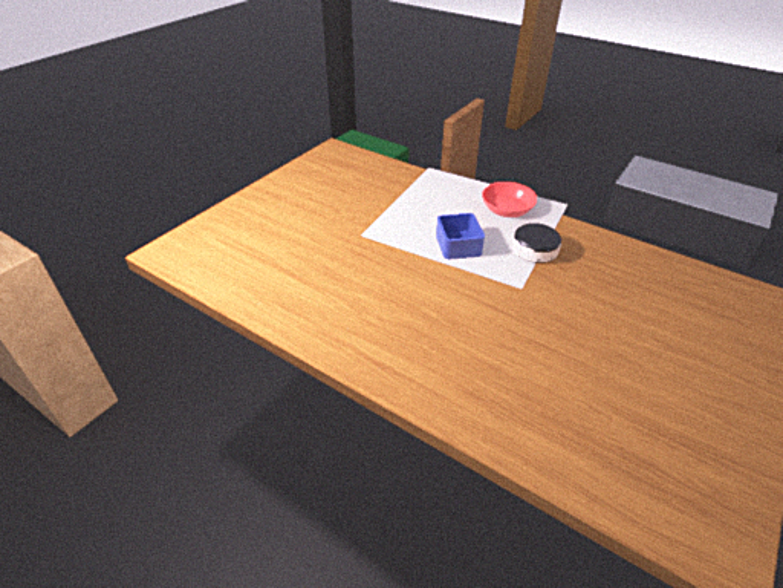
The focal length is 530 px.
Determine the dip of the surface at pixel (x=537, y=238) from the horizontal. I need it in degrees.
1
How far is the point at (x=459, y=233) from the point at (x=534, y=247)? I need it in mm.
150
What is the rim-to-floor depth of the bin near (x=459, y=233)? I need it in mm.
38
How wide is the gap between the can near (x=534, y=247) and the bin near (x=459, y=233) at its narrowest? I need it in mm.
58
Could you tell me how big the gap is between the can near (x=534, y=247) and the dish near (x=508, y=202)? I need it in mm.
51
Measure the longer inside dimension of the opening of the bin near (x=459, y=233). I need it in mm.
74
